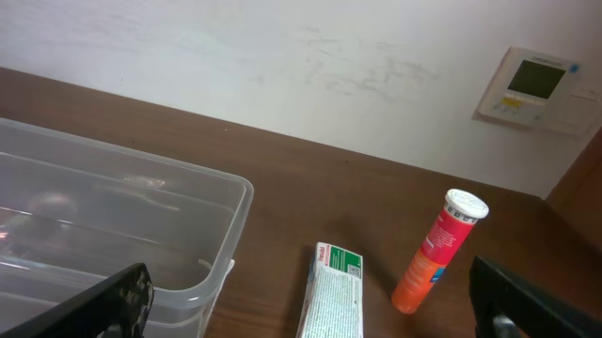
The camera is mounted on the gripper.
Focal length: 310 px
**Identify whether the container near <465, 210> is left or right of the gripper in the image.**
right

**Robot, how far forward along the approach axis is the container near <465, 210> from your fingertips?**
13.5 centimeters

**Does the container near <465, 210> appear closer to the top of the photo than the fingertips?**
yes

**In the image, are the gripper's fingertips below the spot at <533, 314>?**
no

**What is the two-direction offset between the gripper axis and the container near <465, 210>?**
right by 13.2 centimeters / down by 6.0 centimeters

